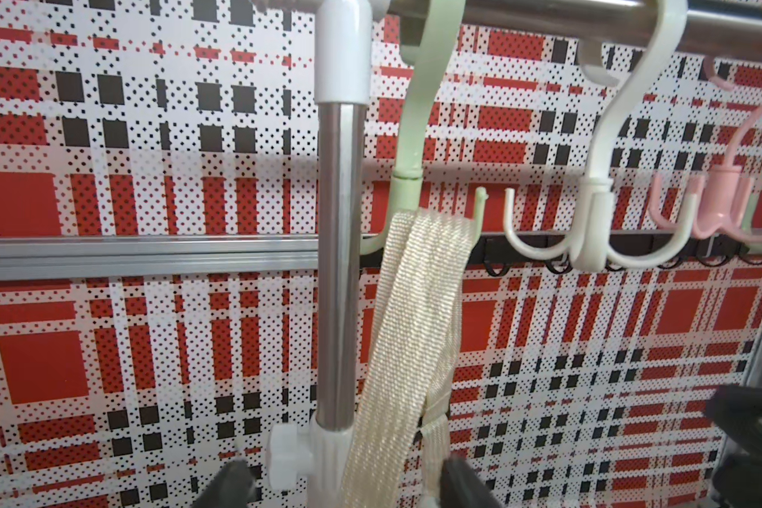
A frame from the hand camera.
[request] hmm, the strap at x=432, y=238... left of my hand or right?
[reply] Right.
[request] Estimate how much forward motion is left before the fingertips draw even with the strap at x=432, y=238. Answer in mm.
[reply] 73 millimeters.
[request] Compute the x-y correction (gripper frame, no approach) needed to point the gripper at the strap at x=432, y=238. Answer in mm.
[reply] 35 millimeters to the right, then 30 millimeters up.
